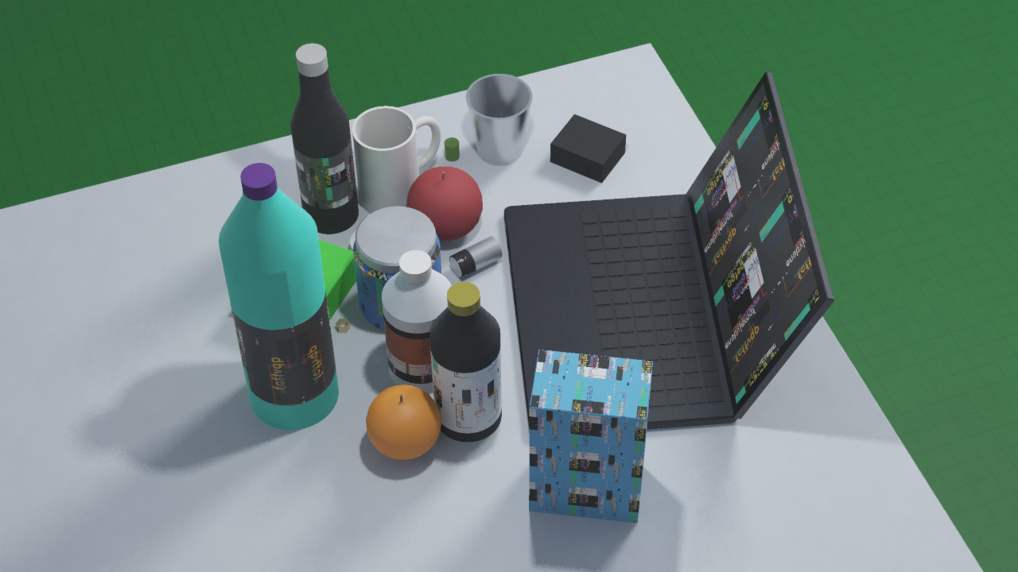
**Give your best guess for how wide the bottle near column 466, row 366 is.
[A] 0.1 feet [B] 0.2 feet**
[B] 0.2 feet

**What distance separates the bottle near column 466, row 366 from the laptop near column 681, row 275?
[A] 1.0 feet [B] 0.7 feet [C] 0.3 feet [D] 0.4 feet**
[A] 1.0 feet

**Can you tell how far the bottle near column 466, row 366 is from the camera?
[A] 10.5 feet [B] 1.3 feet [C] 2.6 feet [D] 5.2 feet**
[D] 5.2 feet

